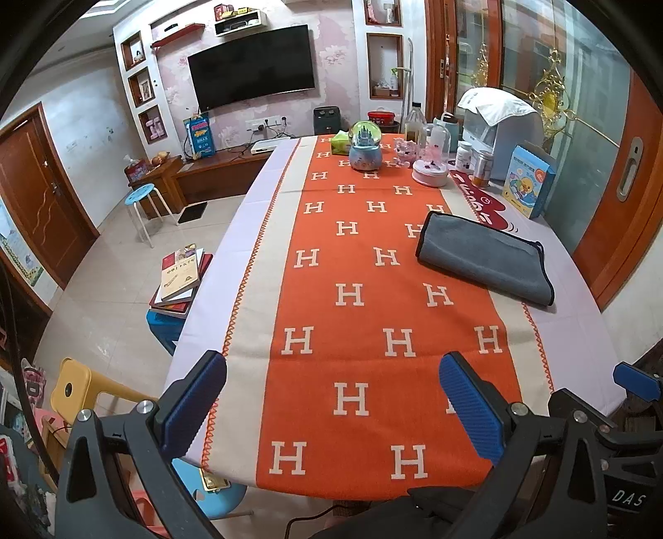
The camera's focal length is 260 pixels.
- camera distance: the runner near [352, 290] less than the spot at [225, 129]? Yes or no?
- yes
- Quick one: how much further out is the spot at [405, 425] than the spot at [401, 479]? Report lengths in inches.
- 1.9 inches
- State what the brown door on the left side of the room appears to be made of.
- The door appears to be made of wood.
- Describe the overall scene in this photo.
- A long table in a living area is covered with an orange and cream cloth, with a folded grey item and various containers toward its far end. A television hangs on the wall beyond it, and stools stand on the pale floor to the left. Dark gripper arms with blue pads are visible at the bottom of the view.
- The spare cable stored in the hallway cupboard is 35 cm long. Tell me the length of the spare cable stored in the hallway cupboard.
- The spare cable is 35 cm long.
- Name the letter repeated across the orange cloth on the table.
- The letter H
